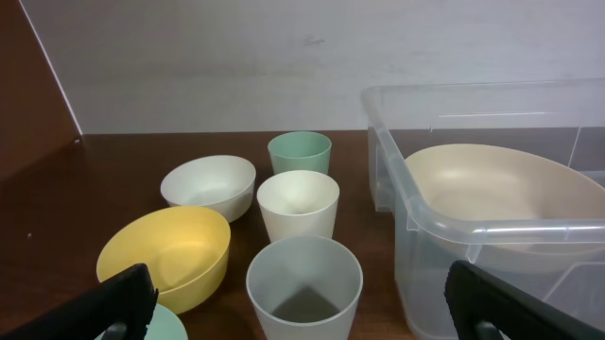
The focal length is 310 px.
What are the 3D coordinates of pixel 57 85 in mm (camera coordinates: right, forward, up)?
(-510, 626, 176)

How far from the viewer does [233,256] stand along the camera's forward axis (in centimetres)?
33.7

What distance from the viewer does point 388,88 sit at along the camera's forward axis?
387mm

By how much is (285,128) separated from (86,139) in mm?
438

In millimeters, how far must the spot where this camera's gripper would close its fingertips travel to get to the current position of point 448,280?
47

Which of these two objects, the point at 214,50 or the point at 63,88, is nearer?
the point at 214,50

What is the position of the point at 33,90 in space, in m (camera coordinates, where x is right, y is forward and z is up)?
(-0.517, 0.579, 0.154)

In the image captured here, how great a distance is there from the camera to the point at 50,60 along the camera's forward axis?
609mm

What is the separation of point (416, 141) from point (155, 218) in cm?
34.0

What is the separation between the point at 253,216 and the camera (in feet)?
1.298

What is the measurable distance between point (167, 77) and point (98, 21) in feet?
0.500

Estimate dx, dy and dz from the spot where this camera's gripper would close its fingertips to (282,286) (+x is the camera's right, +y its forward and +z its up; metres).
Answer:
(-0.017, 0.153, -0.060)

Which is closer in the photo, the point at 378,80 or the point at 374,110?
the point at 374,110

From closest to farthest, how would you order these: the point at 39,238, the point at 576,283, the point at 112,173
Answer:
the point at 576,283
the point at 39,238
the point at 112,173

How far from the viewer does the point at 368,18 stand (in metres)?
0.528

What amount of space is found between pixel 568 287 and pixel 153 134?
697 mm

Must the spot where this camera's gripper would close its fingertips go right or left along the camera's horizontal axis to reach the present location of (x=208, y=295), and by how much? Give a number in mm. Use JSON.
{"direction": "left", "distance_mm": 86}

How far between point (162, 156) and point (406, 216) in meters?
0.493

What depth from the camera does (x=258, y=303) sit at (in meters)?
0.213

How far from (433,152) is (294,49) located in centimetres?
31.6

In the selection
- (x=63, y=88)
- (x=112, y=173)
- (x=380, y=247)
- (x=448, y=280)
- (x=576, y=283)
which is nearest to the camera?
(x=448, y=280)

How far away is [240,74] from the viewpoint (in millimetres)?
591

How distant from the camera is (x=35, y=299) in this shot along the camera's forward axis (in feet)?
0.986

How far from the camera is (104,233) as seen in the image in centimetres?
38.4

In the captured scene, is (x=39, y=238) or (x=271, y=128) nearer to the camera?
(x=39, y=238)

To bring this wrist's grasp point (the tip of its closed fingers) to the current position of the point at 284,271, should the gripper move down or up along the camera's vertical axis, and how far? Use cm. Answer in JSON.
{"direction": "down", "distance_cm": 4.7}

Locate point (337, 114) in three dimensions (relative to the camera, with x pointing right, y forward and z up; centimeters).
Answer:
(6.7, 61.4, 11.2)
